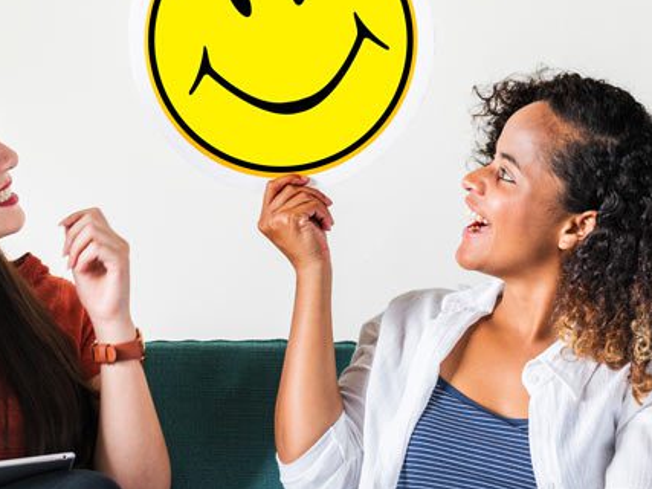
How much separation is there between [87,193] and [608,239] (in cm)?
109

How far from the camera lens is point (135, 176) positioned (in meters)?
2.73

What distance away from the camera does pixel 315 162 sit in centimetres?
249

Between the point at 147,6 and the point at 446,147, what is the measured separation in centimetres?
62

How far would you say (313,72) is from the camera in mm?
2574

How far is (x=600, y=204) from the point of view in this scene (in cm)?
207

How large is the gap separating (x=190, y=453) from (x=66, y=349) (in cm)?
28

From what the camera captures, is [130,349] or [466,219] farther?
[466,219]

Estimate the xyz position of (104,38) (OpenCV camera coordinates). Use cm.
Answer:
(-42, -39, 272)

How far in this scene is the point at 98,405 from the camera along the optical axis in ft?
6.61

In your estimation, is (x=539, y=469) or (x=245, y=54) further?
(x=245, y=54)

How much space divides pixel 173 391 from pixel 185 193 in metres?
0.62

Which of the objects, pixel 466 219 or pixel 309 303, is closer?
pixel 309 303

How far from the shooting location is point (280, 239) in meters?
2.07

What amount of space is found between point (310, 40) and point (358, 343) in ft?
2.16

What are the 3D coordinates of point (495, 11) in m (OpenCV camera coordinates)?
(0.32, -0.43, 2.71)

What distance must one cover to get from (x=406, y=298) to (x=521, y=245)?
7.9 inches

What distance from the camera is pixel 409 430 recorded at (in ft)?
6.60

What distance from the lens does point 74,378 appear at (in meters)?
2.00

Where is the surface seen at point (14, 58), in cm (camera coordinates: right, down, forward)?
(-60, -36, 272)

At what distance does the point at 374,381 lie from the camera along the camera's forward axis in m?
2.06
